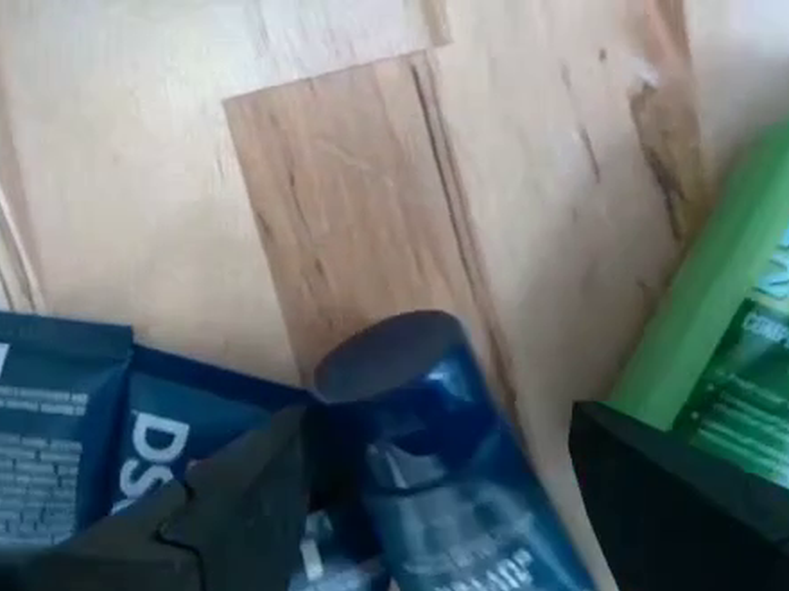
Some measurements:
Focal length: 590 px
- tool tip to the small dark blue tube: 14 millimeters.
- tool tip to the flat glossy packet: 83 millimeters.
